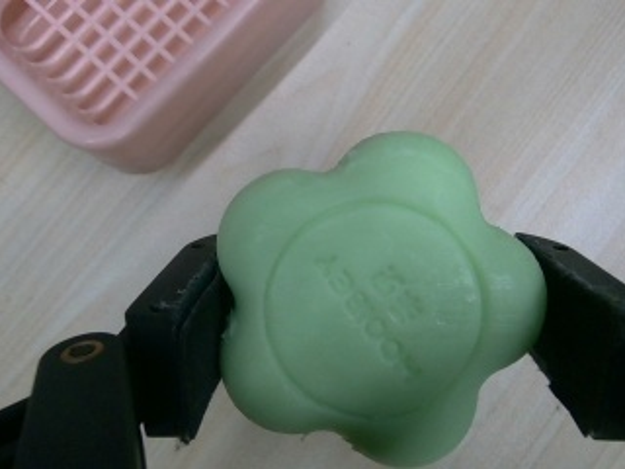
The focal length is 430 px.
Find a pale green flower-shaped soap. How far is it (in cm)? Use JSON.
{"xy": [389, 290], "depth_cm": 7.2}
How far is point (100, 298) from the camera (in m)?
0.17
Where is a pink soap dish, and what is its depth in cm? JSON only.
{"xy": [124, 69], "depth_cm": 16.3}
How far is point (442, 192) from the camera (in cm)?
7.5
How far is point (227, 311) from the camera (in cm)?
8.3
